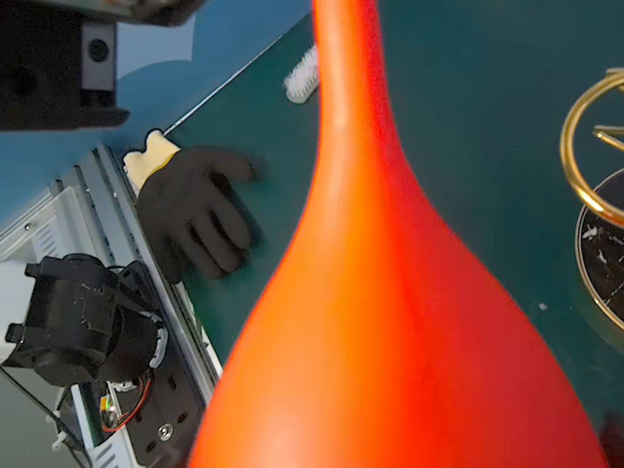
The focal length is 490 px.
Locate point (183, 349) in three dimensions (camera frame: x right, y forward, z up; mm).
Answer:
(-126, 551, -106)

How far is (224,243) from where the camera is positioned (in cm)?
55.7

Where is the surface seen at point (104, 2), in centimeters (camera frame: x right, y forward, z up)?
(-4.0, 10.0, 4.3)

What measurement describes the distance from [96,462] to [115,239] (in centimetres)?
23.8

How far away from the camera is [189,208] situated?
1.911 feet

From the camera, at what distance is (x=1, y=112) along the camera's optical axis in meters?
0.116

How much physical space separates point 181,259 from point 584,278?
1.395 ft

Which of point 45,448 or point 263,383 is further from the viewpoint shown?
point 45,448

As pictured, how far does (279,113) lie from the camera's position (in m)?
0.637

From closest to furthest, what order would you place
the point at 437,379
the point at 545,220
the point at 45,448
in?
the point at 437,379 < the point at 545,220 < the point at 45,448

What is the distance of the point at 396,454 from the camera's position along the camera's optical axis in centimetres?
5.5

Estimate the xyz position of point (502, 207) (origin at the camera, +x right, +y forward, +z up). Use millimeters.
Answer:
(187, 453, 25)

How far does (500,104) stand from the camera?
1.632ft

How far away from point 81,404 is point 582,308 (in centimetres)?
50.7

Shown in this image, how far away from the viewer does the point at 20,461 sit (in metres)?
0.585

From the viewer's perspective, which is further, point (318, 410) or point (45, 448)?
point (45, 448)

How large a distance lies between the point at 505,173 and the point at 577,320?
0.149 metres

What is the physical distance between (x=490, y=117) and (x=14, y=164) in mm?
627

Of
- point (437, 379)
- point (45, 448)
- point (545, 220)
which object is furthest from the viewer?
point (45, 448)

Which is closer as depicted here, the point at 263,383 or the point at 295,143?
the point at 263,383

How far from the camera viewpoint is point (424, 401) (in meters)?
0.055

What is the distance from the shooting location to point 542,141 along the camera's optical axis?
45.9 centimetres

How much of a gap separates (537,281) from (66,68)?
0.396 m
